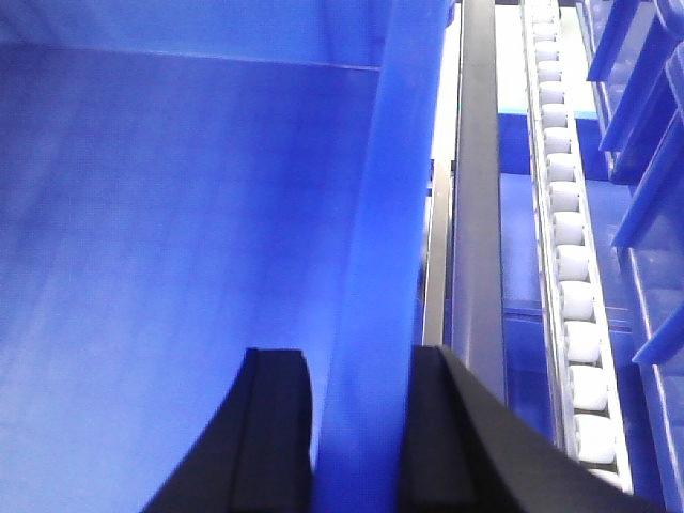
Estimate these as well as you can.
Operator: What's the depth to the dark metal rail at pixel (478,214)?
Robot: 409 millimeters
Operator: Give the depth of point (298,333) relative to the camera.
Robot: 265 millimeters
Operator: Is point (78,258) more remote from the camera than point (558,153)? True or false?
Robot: False
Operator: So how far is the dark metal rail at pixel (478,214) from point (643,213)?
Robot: 133 millimeters
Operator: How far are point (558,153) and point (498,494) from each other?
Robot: 481 millimeters
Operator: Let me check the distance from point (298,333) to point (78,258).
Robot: 131 millimeters
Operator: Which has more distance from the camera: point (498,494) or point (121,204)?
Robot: Point (121,204)
